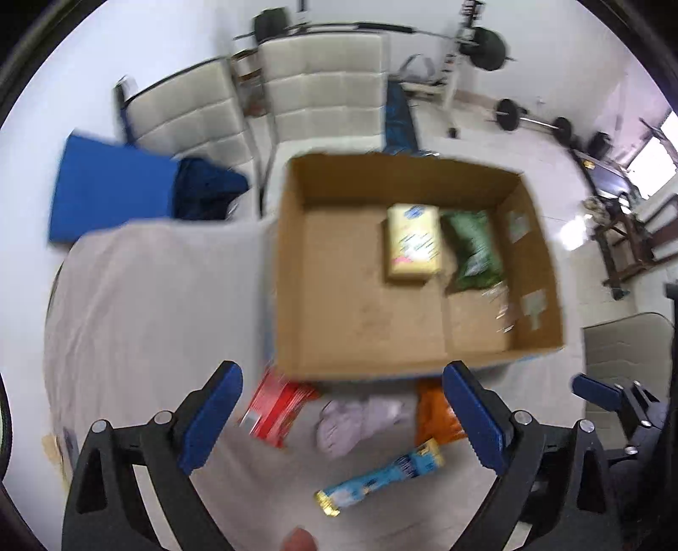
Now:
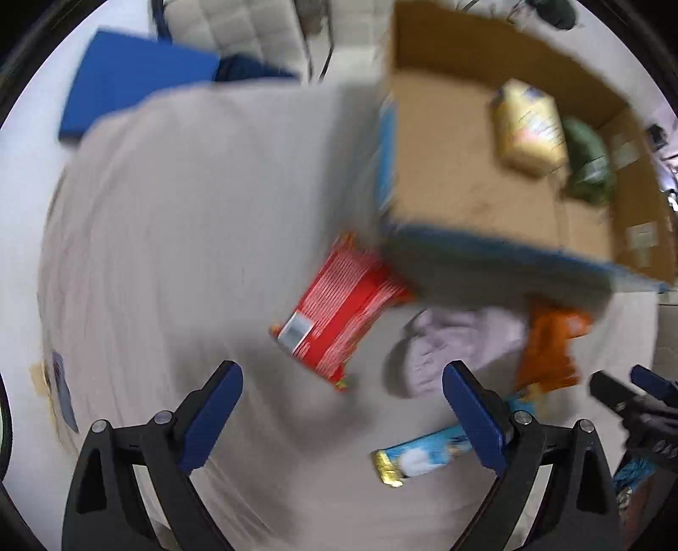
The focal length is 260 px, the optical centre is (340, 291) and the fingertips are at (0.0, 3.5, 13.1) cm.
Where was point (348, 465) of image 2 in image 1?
[298, 502]
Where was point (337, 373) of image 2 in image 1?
[279, 443]
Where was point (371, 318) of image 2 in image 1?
[294, 410]
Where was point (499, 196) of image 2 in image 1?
[386, 311]
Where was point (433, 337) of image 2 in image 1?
[334, 420]
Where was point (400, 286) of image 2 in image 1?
[309, 390]
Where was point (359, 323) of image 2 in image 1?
[285, 415]
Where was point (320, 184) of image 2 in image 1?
[256, 316]
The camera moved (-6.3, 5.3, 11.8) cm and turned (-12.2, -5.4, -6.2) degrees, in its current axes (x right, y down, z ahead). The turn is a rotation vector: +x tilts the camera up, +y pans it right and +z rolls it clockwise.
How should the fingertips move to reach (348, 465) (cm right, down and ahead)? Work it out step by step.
Match in image 1: (298, 502)
Lens distortion: too large to triangulate
Depth by eye ≈ 20.6 cm
Right of the camera ≈ 0.7 cm
Down from the camera ≈ 16.5 cm
Offset = (right, down, depth) - fingertips = (0.7, 16.5, 20.6) - (0.0, 3.5, 13.1) = (0.7, 13.0, 7.5) cm
Between the fingers? no
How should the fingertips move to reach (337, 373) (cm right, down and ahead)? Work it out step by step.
Match in image 1: (279, 443)
Lens distortion: too large to triangulate
Depth by eye ≈ 20.5 cm
Right of the camera ≈ -0.2 cm
Down from the camera ≈ 6.7 cm
Offset = (right, down, depth) - fingertips = (-0.2, 6.7, 20.5) - (0.0, 3.5, 13.1) = (-0.2, 3.2, 7.4) cm
Between the fingers? no
